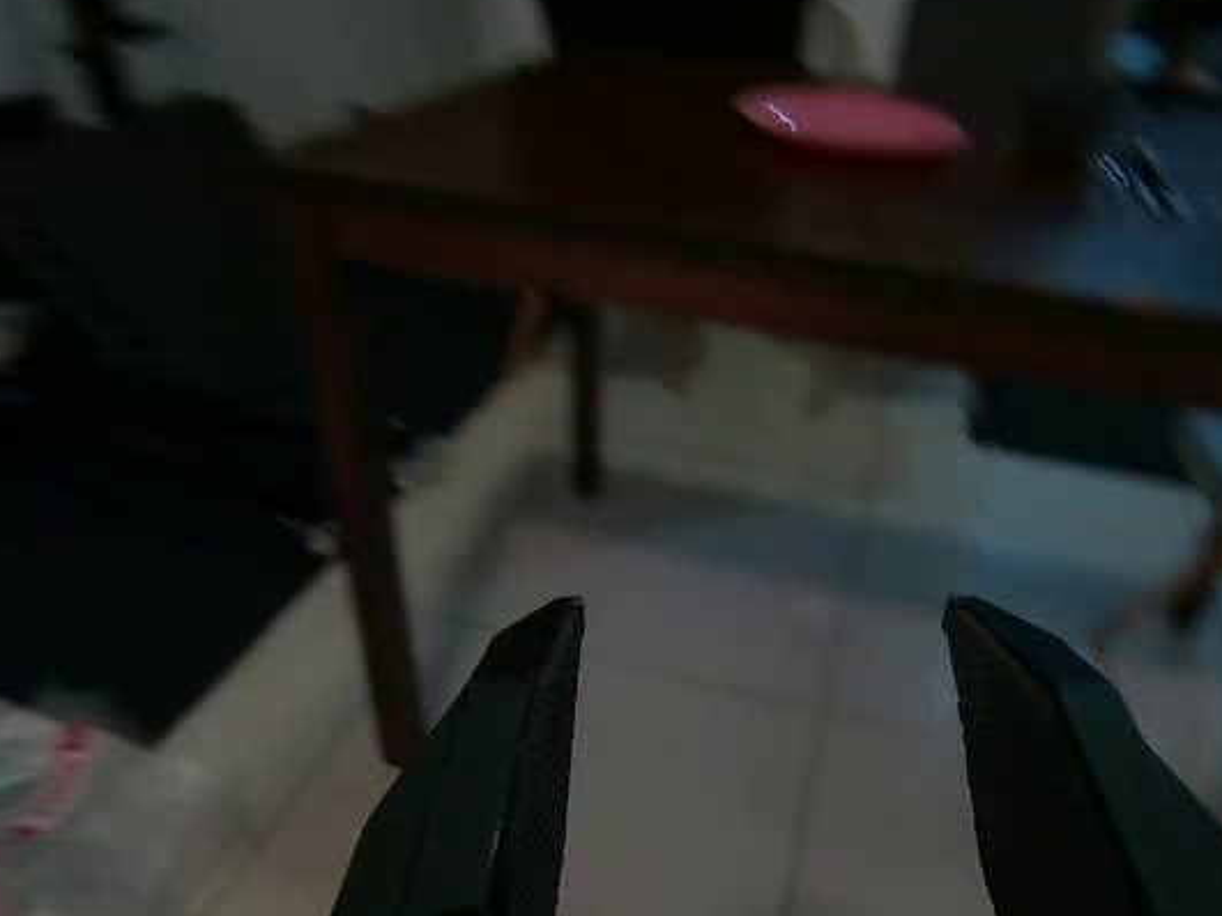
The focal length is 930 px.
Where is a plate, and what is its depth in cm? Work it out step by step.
Location: (852, 120)
Edge pixels: (738, 110), (967, 136)
Apparent size = sqrt((967 - 738)^2 + (136 - 110)^2) = 230 px
True size: about 21.3 cm
Depth = focal length * true size / apparent size = 930 * 21.3 / 230 = 86.1 cm
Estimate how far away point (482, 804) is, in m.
0.075
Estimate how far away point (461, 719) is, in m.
0.085
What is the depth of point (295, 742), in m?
1.017
